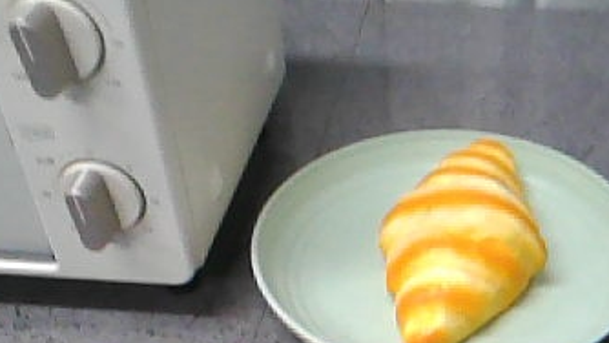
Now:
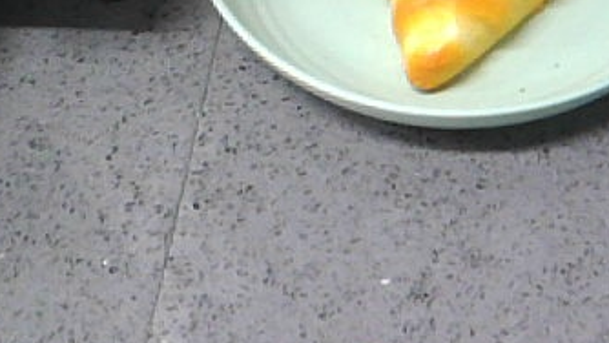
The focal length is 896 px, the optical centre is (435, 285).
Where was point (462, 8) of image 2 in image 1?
[448, 304]
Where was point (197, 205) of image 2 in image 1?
out of view
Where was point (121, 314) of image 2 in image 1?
out of view
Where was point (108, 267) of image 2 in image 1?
out of view
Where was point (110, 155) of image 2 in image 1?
out of view
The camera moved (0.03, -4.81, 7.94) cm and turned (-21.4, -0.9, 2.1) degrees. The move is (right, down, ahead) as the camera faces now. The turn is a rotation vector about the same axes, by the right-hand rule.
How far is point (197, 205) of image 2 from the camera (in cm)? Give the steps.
Same point in image 1: out of view, so can't triangulate
Estimated depth: about 30.5 cm
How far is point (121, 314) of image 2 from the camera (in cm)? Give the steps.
Same point in image 1: out of view, so can't triangulate
Estimated depth: about 28.6 cm
